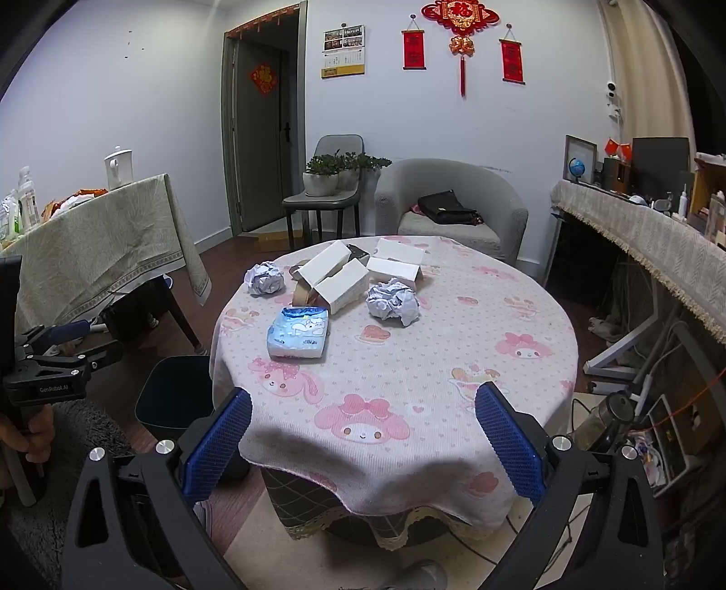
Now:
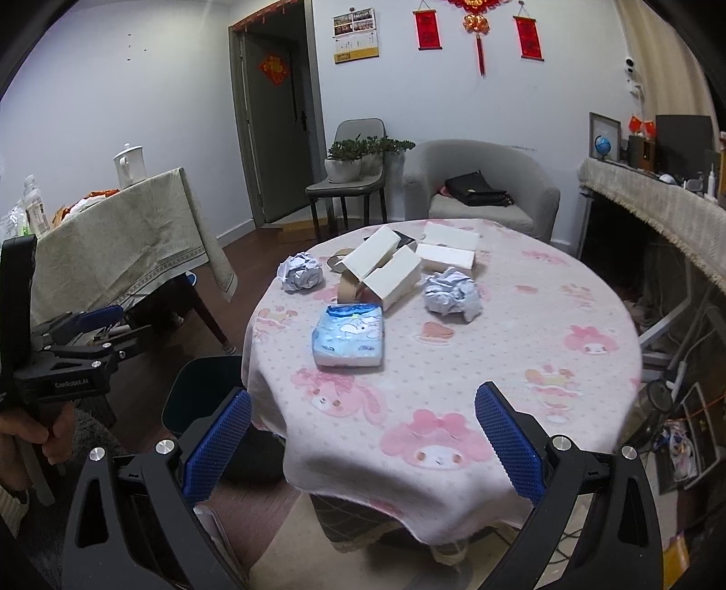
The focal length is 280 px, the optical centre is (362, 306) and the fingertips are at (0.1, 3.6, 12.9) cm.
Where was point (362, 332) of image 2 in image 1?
[309, 330]
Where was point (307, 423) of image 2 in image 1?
[258, 401]
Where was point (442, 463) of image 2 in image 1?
[364, 438]
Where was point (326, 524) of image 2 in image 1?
[277, 505]
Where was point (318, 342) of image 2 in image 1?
[272, 337]
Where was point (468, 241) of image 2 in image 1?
[415, 256]
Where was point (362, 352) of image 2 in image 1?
[306, 345]
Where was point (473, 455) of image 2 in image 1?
[392, 434]
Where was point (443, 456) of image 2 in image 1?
[366, 432]
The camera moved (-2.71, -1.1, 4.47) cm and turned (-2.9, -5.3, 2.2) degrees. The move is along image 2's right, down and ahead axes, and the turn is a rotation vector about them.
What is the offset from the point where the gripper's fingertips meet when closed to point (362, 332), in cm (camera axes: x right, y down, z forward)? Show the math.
Same point in image 1: (309, 330)
Lens distortion: small
With the camera's turn undone = (309, 330) rotated by (2.9, 5.3, -2.2) degrees = (336, 317)
Disparity in x = 336 - 362 = -26 px
Pixels from centre = 336 - 362 = -26 px
Depth = (focal length × move right - pixels from centre × move ahead) / disparity = (280 × (-2.71) - (-26) × 4.47) / (-26) = (-758.8 - (-116.22)) / (-26) = -642.58 / (-26) = 24.7 cm
Right of the camera = (x - centre x) × depth / focal length = (362 - 362) × 24.7 / 280 = 0.0 cm
Down from the camera = (y - centre y) × depth / focal length = (332 - 306) × 24.7 / 280 = 2.3 cm
From the fingertips = (right, down, depth) - fingertips = (0.0, 2.3, 24.7) - (0.1, 3.6, 12.9) = (-0.1, -1.3, 11.8) cm
Between the fingers? no
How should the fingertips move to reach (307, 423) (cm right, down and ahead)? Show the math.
Same point in image 1: (258, 401)
Lens distortion: small
With the camera's turn undone = (258, 401) rotated by (2.9, 5.3, -2.2) degrees = (291, 386)
Disparity in y = 386 - 423 = -37 px
Pixels from centre = 386 - 306 = 80 px
Depth = (focal length × move down - pixels from centre × move ahead) / disparity = (280 × (-1.1) - 80 × 4.47) / (-37) = (-308 - 357.6) / (-37) = -665.6 / (-37) = 18.0 cm
Right of the camera ≈ -3.8 cm
Down from the camera ≈ 8.2 cm
From the fingertips = (right, down, depth) - fingertips = (-3.8, 8.2, 18.0) - (0.1, 3.6, 12.9) = (-3.9, 4.6, 5.1) cm
Between the fingers? no
